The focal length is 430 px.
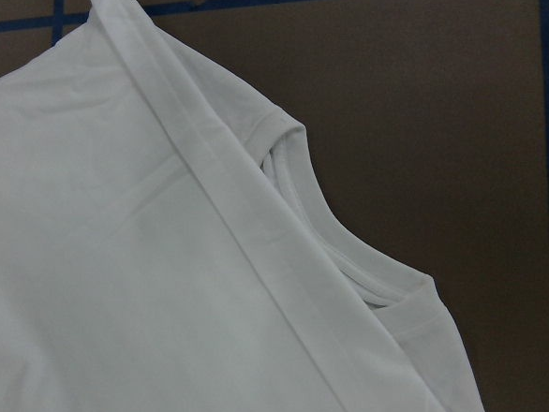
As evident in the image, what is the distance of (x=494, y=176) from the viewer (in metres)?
0.307

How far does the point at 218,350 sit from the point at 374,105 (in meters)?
0.215

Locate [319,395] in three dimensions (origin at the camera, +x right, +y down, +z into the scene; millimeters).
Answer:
(31, 133, 302)

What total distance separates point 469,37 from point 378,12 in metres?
0.069

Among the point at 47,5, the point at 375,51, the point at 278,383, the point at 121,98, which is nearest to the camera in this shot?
the point at 278,383

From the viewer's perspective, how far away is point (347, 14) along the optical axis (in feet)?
1.101

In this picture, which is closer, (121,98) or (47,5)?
(121,98)

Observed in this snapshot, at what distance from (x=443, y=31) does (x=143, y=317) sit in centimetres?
31.0

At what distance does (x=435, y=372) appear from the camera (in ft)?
0.971

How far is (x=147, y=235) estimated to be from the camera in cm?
33.7

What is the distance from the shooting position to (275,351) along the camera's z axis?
311mm

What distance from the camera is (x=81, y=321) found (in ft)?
1.101

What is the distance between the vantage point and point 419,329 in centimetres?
30.2

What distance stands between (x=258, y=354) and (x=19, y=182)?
0.244 m

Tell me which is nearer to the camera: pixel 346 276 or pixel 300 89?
pixel 346 276

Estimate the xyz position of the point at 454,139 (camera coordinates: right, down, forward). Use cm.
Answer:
(12.9, -4.7, 31.3)

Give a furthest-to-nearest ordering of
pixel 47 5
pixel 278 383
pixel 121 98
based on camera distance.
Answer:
pixel 47 5 > pixel 121 98 > pixel 278 383

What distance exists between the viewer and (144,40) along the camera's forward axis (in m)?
0.357

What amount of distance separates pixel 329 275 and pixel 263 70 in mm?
166

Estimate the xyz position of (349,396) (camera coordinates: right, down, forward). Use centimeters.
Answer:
(5.2, 13.2, 29.9)

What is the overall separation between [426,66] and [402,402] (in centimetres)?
23.9

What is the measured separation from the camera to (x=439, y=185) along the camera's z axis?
1.023 ft

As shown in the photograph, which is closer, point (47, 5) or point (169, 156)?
point (169, 156)
